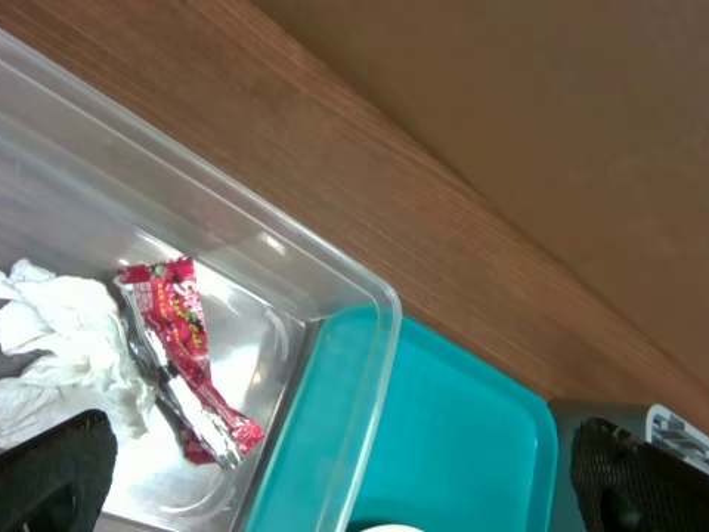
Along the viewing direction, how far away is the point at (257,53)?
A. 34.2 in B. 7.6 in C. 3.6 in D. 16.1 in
D
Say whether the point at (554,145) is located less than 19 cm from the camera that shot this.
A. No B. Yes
A
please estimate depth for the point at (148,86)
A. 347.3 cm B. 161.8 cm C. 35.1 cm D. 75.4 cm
C
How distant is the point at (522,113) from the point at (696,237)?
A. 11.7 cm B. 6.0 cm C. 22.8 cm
C
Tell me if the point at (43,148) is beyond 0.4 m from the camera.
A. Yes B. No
B
